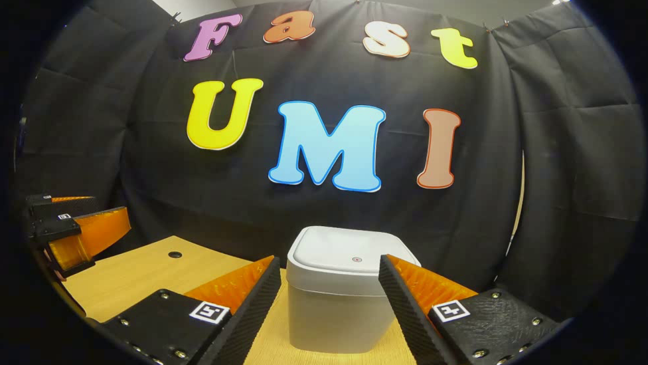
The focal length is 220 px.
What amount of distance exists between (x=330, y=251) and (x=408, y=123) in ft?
1.657

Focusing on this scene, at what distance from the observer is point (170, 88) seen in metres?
0.614

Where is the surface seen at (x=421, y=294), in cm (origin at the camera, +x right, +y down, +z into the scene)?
(4.8, 6.6, 8.4)

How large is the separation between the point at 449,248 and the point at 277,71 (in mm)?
964

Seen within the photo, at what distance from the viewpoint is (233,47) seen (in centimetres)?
62.8

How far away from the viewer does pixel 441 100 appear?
584 mm

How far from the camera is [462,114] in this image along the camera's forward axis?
0.585m

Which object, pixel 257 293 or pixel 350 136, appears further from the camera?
pixel 350 136

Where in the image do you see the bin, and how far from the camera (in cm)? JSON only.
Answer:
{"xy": [337, 312], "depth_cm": 26.0}

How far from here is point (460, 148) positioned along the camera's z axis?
607mm

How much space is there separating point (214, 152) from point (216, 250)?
1.415ft

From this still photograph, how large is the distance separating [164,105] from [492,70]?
4.443 ft

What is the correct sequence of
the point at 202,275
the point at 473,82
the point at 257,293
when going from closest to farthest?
the point at 257,293 → the point at 202,275 → the point at 473,82

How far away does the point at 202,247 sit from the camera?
0.714 m

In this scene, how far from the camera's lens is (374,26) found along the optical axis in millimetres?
592

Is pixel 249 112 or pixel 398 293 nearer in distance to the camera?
pixel 398 293

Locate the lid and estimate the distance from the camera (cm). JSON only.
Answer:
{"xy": [352, 254], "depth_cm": 30.5}

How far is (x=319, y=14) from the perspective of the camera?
60.6 cm

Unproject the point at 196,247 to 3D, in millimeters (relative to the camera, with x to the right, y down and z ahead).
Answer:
(-514, 306, 699)
